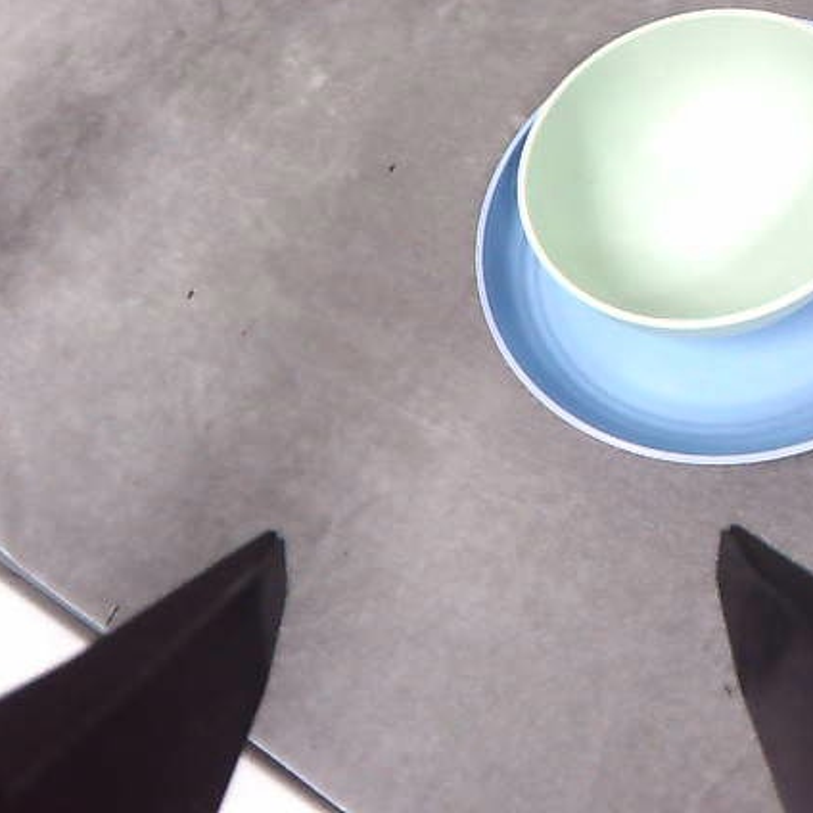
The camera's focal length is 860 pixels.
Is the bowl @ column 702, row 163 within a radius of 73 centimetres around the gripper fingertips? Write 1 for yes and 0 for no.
1
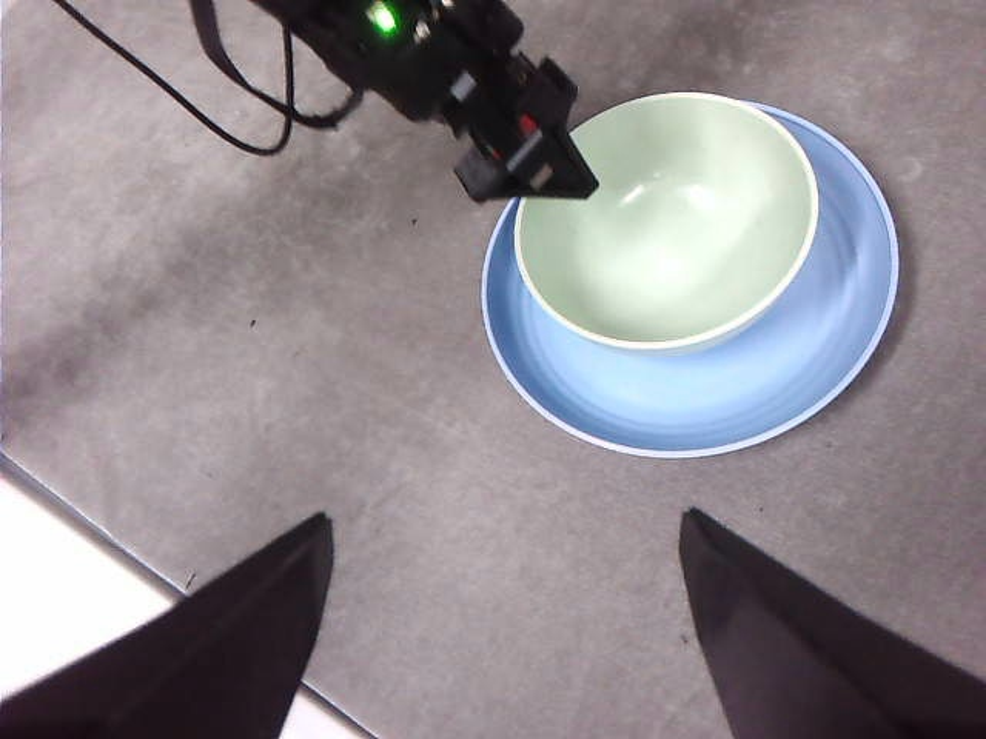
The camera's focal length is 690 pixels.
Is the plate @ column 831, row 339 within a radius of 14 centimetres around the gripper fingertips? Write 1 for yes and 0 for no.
0
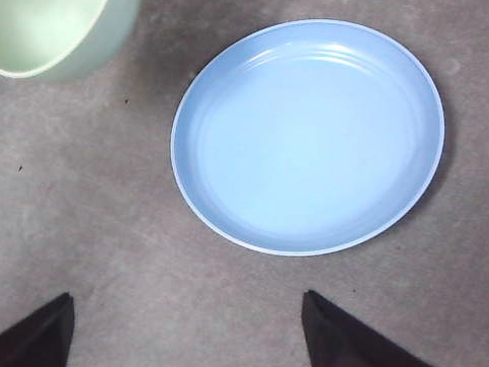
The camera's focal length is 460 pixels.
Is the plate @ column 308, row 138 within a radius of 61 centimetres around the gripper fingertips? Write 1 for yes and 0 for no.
1
